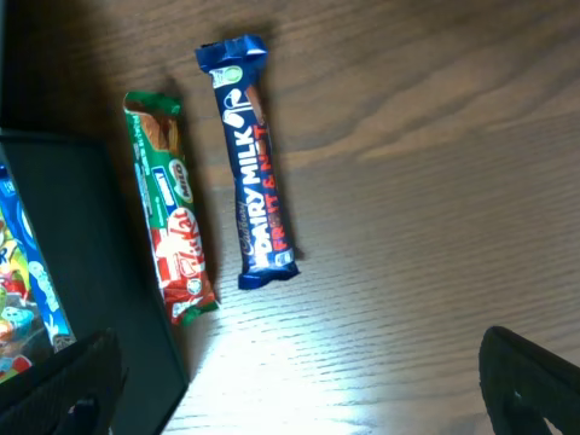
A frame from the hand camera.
Question: which way do i move the gripper sideways to get away from the green-and-red packet located at (152, 110)?
Answer: right

Question: What horizontal direction in the frame should the dark blue packet located at (231, 59) be shifted so that it lines up with the gripper?
Answer: right

